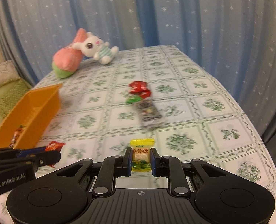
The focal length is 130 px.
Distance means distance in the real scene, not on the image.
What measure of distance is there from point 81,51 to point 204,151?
0.612 meters

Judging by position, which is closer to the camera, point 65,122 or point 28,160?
point 28,160

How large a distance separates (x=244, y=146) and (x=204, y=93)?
173mm

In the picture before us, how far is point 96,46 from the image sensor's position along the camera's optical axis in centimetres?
52.5

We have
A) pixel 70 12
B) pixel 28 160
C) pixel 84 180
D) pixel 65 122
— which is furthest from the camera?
pixel 70 12

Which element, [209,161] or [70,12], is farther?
[70,12]

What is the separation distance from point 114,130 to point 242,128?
0.267 metres

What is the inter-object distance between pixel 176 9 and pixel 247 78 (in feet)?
2.279

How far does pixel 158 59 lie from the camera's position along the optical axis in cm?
52.5

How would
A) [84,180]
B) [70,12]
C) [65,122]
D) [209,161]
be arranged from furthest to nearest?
1. [70,12]
2. [65,122]
3. [209,161]
4. [84,180]

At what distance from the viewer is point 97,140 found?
0.263 meters

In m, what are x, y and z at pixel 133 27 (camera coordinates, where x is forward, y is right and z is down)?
(0.641, -0.026, -0.458)

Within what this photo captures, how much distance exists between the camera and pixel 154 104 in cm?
32.0

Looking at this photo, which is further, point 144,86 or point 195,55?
point 195,55

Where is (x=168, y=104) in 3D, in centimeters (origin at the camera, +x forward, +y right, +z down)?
(31.2, 7.2, -1.8)

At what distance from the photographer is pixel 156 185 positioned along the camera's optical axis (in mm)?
180

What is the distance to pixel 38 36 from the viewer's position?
0.819 meters

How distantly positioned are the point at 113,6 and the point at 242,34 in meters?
0.768

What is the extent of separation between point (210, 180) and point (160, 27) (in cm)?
82.5

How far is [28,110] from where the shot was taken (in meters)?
0.395

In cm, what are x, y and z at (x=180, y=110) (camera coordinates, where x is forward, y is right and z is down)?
(28.9, 9.3, -0.4)

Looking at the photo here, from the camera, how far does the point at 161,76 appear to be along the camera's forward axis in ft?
1.340

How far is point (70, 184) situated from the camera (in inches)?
2.19
